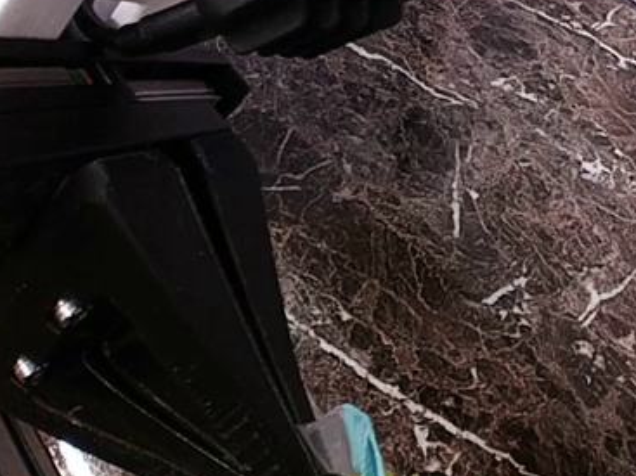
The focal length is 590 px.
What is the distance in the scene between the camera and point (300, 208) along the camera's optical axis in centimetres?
43.8

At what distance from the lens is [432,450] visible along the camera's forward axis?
351 mm

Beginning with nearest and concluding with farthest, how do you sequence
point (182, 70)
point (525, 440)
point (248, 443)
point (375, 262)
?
point (248, 443)
point (182, 70)
point (525, 440)
point (375, 262)

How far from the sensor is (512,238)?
42.3 centimetres

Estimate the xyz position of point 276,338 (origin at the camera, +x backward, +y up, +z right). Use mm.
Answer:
(-109, -19, -8)

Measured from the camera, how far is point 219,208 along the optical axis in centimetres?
10.7

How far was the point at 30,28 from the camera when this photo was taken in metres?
0.085

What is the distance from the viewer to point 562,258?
0.414 m

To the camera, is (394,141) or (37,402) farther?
(394,141)

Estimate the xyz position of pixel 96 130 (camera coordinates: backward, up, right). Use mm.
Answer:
(-88, 16, -35)

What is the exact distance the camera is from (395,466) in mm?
347

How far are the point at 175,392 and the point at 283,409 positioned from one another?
0.028 m

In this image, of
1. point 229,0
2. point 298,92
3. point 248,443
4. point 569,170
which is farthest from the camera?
point 298,92

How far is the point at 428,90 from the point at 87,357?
1.418ft

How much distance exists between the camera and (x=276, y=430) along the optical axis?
0.328 feet

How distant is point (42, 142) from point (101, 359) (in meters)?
0.057

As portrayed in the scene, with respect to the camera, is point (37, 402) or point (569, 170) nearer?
point (37, 402)

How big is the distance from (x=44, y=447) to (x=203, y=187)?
1.073ft

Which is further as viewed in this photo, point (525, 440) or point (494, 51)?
point (494, 51)

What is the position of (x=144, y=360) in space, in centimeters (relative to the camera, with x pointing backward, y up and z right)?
(-12.0, -2.6, -3.7)

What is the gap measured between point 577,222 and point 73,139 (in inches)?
16.52

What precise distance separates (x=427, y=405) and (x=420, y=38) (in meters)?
0.336

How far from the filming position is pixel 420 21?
1.774 ft
